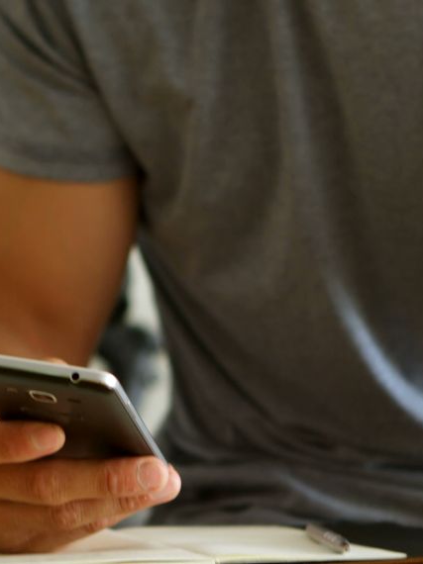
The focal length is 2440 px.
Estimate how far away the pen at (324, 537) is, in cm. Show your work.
Opposite edges: (304, 527), (350, 550)
Real size across the line of sight: about 2.5 cm
Size in pixels = sqrt((350 - 304)^2 + (550 - 527)^2) = 51 px
Distance = focal length * real size / size in pixels = 2440 * 2.5 / 51 = 119.6 cm
